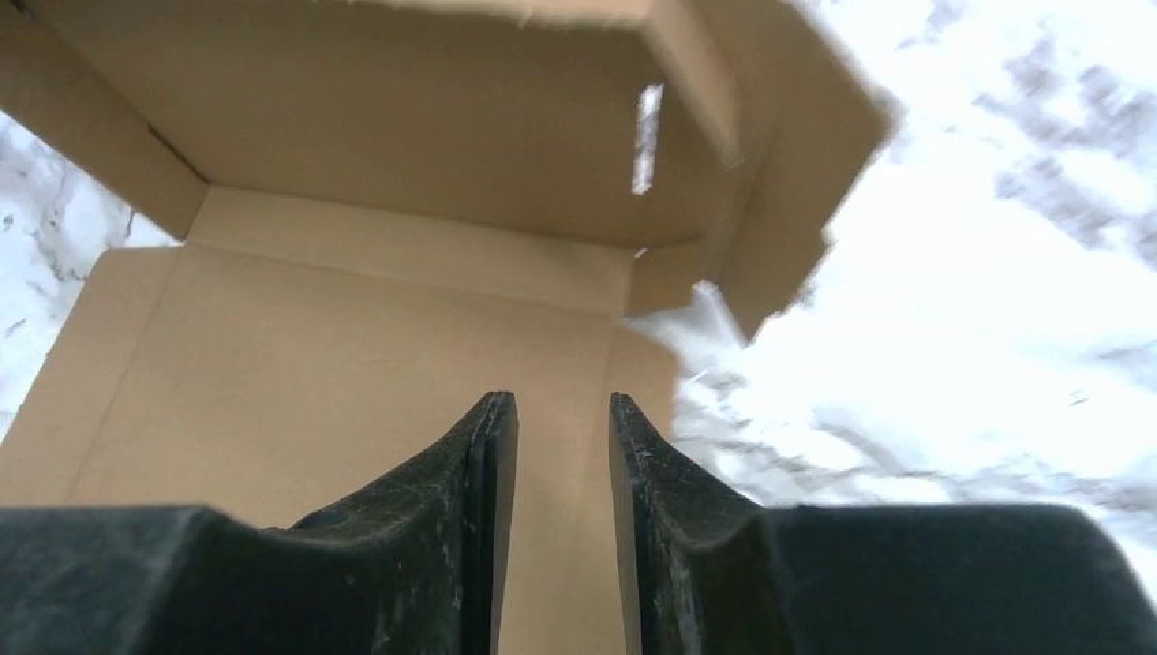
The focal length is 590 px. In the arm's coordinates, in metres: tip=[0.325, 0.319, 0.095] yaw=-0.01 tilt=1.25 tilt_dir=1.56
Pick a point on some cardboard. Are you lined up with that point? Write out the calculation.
Cardboard: at (375, 149)
Where the gripper would land if lowered vertically: (572, 458)
Error right in the picture ≈ -0.069 m
Error up in the picture ≈ 0.102 m
Picture right, in the arm's axes = (cos(yaw), sin(yaw)) = (cos(-0.01), sin(-0.01)) = (1.000, -0.010)
Picture up, in the arm's axes = (-sin(yaw), cos(yaw)) = (0.010, 1.000)
Move = error right × picture right + error up × picture up = -0.069 × (1.000, -0.010) + 0.102 × (0.010, 1.000) = (-0.068, 0.103) m
Target = tip + move = (0.325, 0.319) + (-0.068, 0.103) = (0.257, 0.422) m
Length of the move = √((-0.068)² + 0.103²) = 0.123 m
Lined up (within 0.02 m)? 0.123 ≥ 0.02, so no
